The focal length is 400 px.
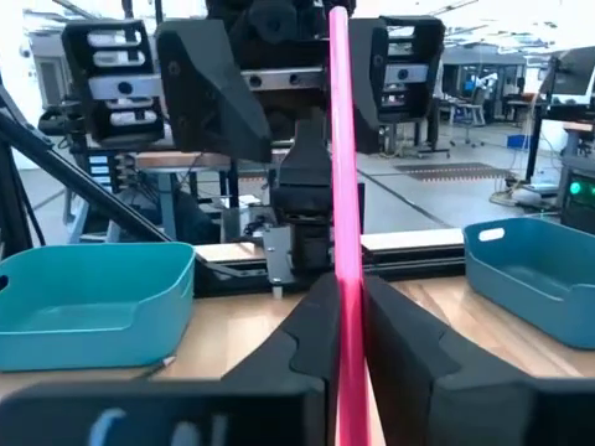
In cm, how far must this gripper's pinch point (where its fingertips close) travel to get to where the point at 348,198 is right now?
2.6

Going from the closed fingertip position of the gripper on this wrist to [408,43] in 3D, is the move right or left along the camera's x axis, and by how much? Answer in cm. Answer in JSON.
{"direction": "right", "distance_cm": 4.3}

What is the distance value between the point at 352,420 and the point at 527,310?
1.420 ft

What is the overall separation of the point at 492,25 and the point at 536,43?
600mm

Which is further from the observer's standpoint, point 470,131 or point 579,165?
point 470,131

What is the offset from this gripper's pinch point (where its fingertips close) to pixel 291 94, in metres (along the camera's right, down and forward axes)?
(-0.019, -0.088, 0.110)

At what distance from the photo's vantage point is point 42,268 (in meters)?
0.471

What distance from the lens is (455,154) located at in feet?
17.673

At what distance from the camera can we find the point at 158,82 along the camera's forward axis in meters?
0.193

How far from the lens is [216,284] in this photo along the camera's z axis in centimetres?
52.4

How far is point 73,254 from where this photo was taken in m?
0.479

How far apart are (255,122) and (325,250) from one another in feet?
1.302

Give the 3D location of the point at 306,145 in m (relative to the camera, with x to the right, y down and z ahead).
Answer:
(0.012, -0.098, 0.511)

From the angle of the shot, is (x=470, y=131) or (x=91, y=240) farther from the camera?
(x=470, y=131)

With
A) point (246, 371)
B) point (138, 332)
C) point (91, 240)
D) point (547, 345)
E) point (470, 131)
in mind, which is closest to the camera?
point (246, 371)

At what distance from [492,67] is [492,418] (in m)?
5.859

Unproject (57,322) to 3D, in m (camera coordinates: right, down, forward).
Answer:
(-0.271, 0.113, 0.467)

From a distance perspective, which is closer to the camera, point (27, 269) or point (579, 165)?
point (27, 269)

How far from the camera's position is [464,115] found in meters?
5.416

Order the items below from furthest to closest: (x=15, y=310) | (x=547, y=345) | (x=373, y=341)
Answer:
(x=15, y=310) → (x=547, y=345) → (x=373, y=341)

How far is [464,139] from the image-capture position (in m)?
5.408

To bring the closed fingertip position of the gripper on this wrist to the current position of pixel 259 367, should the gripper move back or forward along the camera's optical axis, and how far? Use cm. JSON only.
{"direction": "back", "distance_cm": 4.9}

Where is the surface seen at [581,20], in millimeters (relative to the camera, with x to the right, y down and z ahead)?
(3184, -2268, 4283)

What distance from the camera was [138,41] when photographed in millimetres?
188

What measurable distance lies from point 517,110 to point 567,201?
7.791 ft

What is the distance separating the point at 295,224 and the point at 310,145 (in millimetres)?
104

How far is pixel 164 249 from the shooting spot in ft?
1.592
